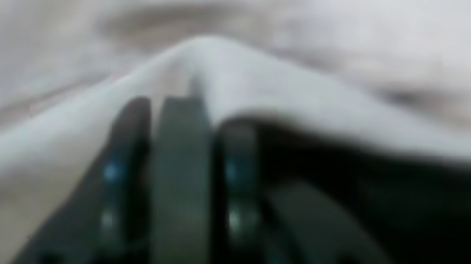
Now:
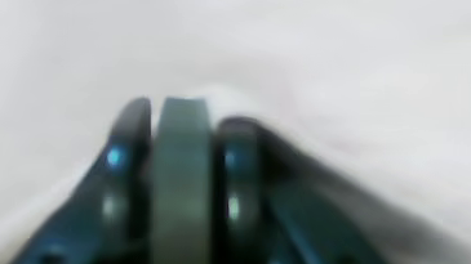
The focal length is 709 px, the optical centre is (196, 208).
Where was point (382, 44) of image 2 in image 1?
out of view
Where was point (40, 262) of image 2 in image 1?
on the gripper
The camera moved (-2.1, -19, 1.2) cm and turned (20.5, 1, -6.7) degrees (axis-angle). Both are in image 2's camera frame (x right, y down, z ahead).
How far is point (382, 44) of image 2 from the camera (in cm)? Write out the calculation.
Same point in image 1: out of view, so can't triangulate
Depth ≈ 19.1 cm
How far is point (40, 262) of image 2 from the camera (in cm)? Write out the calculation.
Same point in image 1: it moves with the camera, so can't triangulate
Depth ≈ 8.6 cm
